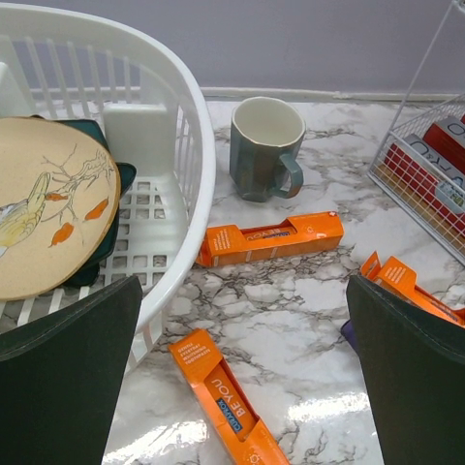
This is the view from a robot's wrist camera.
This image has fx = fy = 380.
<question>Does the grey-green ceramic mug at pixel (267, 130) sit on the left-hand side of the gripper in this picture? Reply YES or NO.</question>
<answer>NO</answer>
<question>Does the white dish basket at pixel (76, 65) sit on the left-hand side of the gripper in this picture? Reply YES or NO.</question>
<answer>YES</answer>
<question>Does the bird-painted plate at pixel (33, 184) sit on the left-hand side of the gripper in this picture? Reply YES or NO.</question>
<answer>YES</answer>
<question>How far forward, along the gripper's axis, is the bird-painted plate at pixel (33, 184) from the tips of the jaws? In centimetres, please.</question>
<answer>About 20.4 centimetres along the axis.</answer>
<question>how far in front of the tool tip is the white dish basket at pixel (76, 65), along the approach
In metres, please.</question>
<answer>Around 0.348 metres forward.</answer>
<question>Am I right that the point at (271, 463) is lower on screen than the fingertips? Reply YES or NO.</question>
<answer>YES.</answer>
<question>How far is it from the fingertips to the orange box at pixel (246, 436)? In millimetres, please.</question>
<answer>About 226 millimetres straight-line.</answer>
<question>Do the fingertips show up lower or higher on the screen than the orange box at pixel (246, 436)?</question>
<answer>The fingertips are higher in the picture.</answer>
